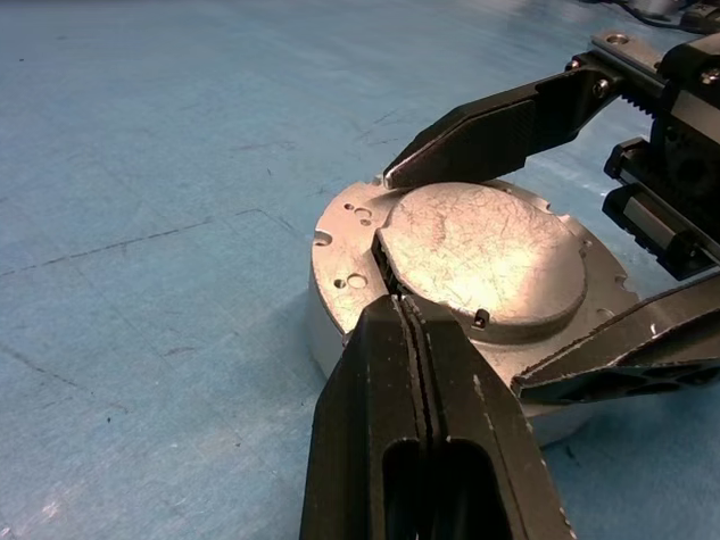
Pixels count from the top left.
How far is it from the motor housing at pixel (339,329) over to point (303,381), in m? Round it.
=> My estimate is 0.04m.
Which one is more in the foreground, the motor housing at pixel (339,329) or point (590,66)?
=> Pretty sure it's the motor housing at pixel (339,329).
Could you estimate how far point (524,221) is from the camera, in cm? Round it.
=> Roughly 13cm.
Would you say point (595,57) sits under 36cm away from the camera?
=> Yes
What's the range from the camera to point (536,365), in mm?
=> It's 99mm away.
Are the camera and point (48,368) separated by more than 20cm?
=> No
